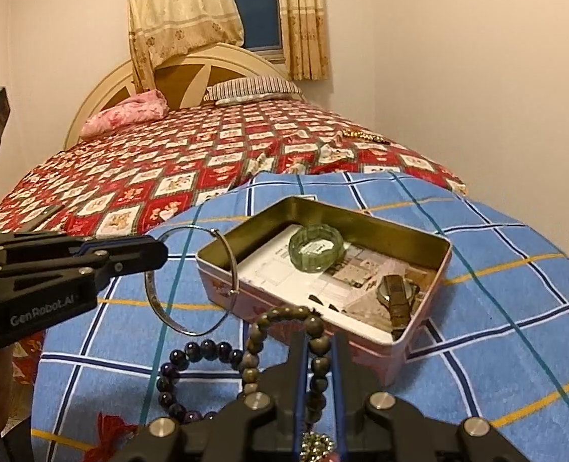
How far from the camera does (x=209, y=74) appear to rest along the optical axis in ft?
6.800

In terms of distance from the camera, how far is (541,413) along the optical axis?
12.9cm

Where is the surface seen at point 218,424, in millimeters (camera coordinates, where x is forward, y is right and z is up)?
(64, -18, -47)

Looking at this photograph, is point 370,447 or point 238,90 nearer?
point 370,447

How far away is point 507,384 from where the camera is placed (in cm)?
16.2

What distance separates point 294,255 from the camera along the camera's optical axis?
1.063 ft

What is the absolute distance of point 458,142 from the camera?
1499mm

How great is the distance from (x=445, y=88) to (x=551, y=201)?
36.01 inches

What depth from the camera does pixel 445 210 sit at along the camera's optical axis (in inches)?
15.03

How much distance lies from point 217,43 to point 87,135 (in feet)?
3.717

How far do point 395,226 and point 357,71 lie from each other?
2.456 m

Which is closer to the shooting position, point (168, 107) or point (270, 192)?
point (270, 192)

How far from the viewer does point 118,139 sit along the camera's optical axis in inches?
56.53

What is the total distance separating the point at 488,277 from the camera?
266mm

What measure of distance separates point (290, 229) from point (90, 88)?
242.9 cm

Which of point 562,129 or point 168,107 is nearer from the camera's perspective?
point 562,129

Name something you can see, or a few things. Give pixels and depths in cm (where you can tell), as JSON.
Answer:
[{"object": "red tassel", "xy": [105, 433], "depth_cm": 15.3}, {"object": "watch", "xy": [397, 298], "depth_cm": 24.1}, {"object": "dark purple bead bracelet", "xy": [193, 363]}, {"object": "brown bead bracelet", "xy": [273, 317]}, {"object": "green jade bracelet", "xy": [315, 248]}, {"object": "silver bangle", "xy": [193, 282]}]

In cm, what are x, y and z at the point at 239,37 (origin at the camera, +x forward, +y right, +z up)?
(203.7, -38.0, 150.2)
